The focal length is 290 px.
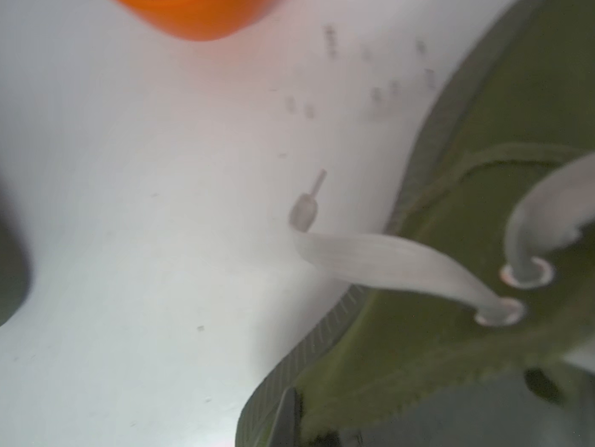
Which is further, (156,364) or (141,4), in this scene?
(156,364)

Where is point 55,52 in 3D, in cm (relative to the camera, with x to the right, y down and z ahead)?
(-17.3, -11.4, 19.3)

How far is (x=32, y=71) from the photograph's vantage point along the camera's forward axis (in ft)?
0.632

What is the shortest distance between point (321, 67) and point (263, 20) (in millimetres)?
48

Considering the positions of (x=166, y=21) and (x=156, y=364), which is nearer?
(x=166, y=21)

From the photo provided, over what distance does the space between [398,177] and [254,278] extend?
10.3cm

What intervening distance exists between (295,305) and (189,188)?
0.098m

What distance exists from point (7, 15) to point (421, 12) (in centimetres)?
28.8

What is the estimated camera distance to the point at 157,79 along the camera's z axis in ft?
0.617

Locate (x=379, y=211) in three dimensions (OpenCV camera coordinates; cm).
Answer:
(4.7, -0.6, 17.4)

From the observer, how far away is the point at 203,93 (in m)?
0.185

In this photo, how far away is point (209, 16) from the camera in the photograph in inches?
6.24

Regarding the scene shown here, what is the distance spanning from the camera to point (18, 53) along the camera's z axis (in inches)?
7.64

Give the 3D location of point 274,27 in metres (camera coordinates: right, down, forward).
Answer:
(-0.016, -0.116, 0.185)

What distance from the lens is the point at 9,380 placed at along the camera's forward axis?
0.179 metres

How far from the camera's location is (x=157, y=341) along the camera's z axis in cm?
17.7

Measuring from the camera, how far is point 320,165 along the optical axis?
17.8 cm

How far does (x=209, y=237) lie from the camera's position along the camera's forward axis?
7.04 inches

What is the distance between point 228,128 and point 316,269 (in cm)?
10.1

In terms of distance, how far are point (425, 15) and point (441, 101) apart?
49 mm
